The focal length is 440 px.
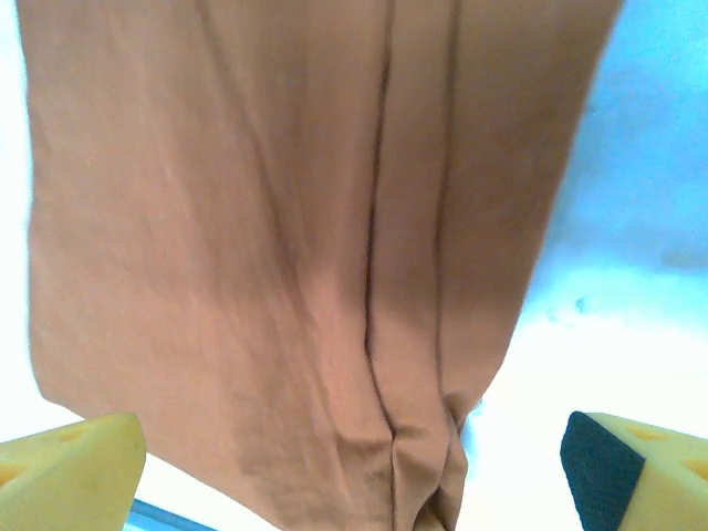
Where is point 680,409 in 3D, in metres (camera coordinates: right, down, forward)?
(0.112, 0.048, 0.147)

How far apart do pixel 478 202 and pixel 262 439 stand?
0.463ft

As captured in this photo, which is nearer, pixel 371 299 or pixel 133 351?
pixel 371 299

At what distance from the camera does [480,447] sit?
0.573 feet

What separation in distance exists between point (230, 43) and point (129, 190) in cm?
8.6

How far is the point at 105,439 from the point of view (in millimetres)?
81

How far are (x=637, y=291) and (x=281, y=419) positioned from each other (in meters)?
0.15

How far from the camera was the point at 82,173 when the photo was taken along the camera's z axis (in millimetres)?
220

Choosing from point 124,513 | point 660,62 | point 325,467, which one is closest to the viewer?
point 124,513

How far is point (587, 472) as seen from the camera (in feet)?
0.28

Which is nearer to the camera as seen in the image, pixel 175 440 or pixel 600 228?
pixel 600 228

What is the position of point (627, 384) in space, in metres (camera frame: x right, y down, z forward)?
(0.096, 0.040, 0.152)

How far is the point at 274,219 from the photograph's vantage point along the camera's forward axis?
0.18 metres

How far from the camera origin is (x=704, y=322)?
0.14 m

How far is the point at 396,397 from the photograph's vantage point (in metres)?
0.17

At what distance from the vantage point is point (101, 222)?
0.22 metres

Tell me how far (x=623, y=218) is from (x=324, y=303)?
113mm

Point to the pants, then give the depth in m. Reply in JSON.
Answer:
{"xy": [277, 243], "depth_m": 0.186}
